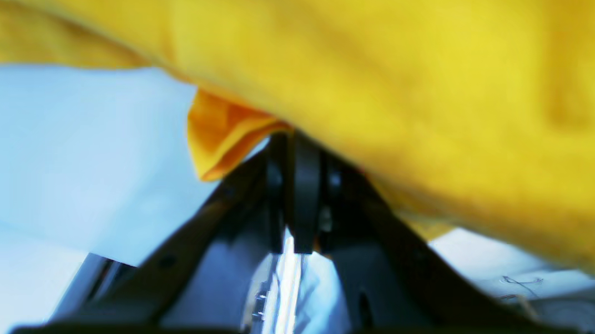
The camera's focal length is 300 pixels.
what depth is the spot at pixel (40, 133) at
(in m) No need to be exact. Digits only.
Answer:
0.15
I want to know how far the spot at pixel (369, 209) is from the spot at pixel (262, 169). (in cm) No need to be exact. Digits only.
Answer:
4
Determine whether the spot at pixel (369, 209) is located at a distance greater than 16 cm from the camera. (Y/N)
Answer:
N
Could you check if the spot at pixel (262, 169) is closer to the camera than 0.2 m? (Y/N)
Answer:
Y
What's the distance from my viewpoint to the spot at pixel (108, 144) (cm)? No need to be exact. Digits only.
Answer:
15
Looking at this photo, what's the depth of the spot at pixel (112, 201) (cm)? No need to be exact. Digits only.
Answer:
21
